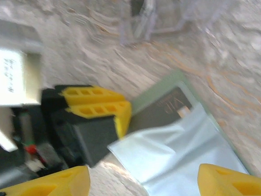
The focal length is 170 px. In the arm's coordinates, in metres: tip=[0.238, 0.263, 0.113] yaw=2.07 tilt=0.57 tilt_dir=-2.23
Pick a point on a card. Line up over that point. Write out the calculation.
Card: pixel (161, 111)
Spot straight below the gripper: (164, 148)
Offset right in the image: about -0.004 m
Offset up in the image: about 0.037 m
Image right, in the arm's axes = (cos(yaw), sin(yaw)) = (cos(2.07), sin(2.07)) = (-0.479, 0.878)
Image up, in the arm's axes = (-sin(yaw), cos(yaw)) = (-0.878, -0.479)
Move = offset right * image right + offset up * image up = -0.004 * (-0.479, 0.878) + 0.037 * (-0.878, -0.479) = (-0.031, -0.021) m
Target = tip + move = (0.238, 0.263) + (-0.031, -0.021) = (0.207, 0.242) m
Length of the move = sqrt((-0.031)^2 + (-0.021)^2) = 0.037 m
Lined up to begin with (within 0.02 m)? 0.037 >= 0.02, so no
